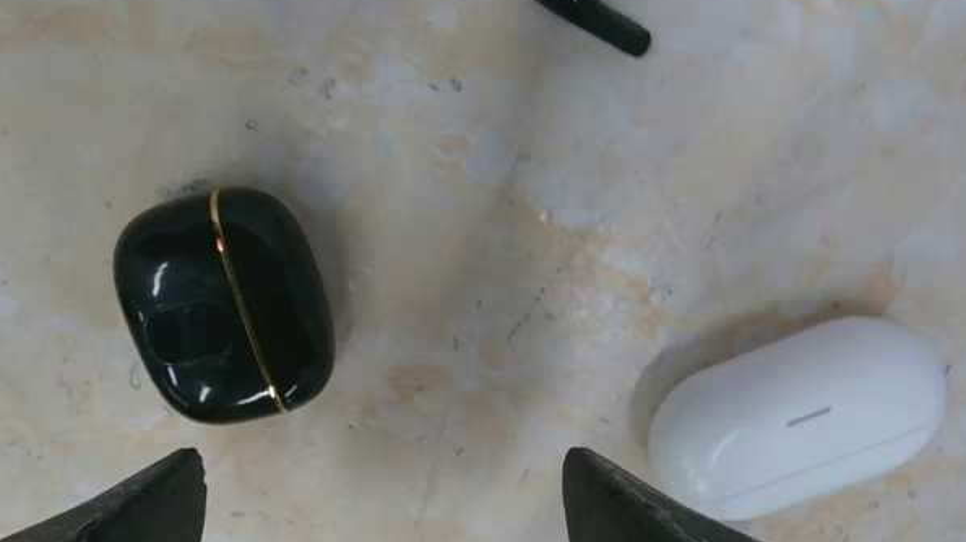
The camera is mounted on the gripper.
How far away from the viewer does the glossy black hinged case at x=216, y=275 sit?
Approx. 147 mm.
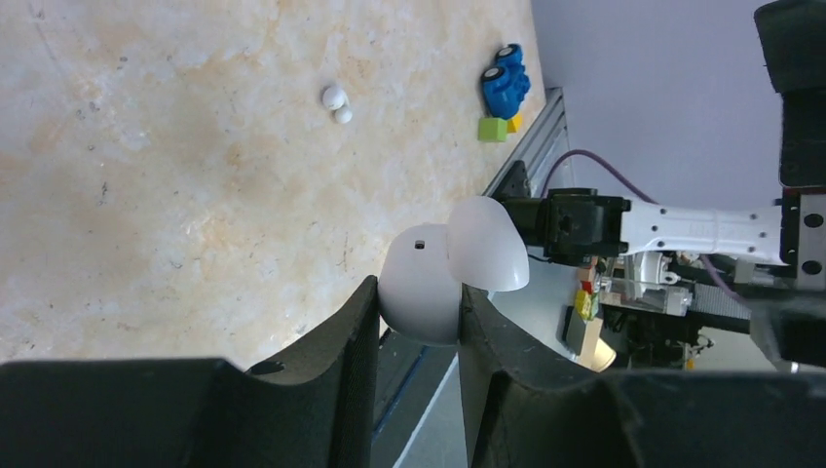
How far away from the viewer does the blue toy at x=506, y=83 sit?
Approx. 490 mm.
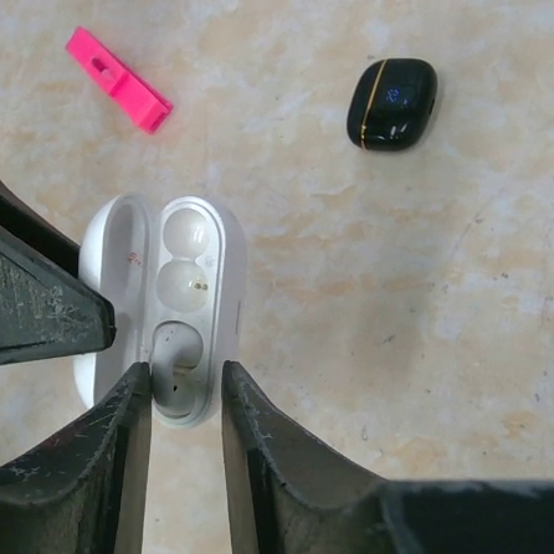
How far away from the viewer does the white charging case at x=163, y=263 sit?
Approx. 150 mm.
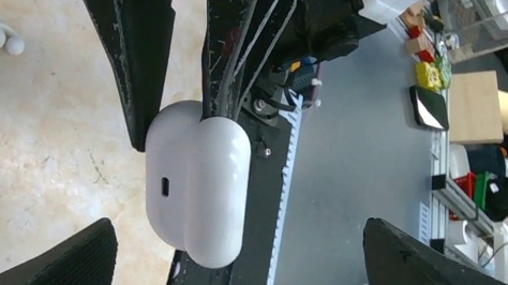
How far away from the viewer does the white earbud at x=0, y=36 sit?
Approx. 322 mm.
